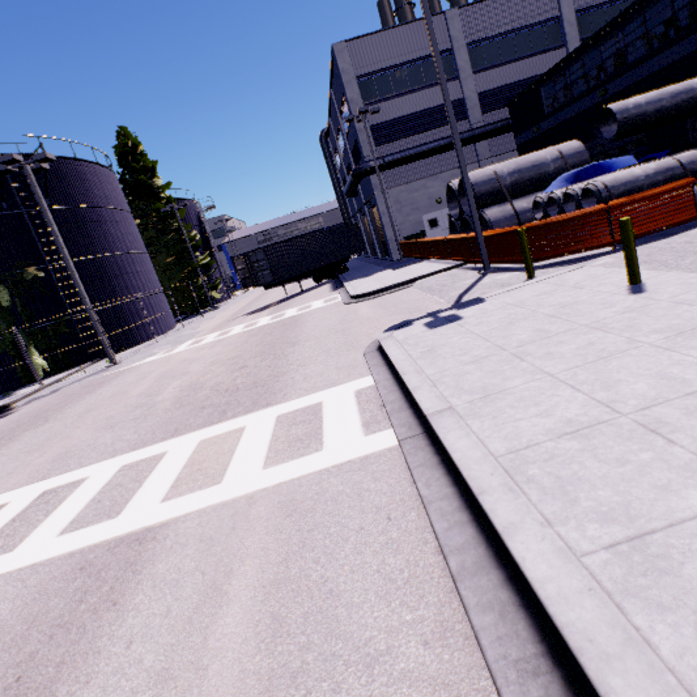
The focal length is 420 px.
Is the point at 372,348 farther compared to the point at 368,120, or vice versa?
the point at 368,120

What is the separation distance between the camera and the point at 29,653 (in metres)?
3.77

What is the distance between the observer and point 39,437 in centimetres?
1154

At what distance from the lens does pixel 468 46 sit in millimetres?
27967

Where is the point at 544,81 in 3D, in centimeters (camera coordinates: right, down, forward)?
(1083, -1473, 2207)

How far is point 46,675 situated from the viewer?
11.4 ft

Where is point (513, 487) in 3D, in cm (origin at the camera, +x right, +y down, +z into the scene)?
(131, 109, 333)

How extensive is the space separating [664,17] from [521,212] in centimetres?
816

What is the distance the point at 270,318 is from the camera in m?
21.3

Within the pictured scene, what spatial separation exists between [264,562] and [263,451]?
7.79ft

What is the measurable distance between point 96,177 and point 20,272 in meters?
8.56

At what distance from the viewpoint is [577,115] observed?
2049cm

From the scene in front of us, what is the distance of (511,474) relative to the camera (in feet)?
11.6

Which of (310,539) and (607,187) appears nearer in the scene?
(310,539)

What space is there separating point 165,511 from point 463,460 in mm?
3798

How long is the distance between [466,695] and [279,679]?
1.19m

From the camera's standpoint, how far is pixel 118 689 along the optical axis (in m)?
3.12

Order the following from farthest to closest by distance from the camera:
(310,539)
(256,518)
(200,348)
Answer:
(200,348) > (256,518) > (310,539)

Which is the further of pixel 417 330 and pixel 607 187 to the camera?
pixel 607 187

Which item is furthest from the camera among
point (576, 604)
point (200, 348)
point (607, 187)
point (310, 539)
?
point (200, 348)

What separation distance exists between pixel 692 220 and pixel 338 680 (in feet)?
46.4

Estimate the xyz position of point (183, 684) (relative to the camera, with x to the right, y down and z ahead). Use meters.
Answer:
(-1.11, 2.27, 2.99)

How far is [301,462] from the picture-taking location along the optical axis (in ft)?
18.0
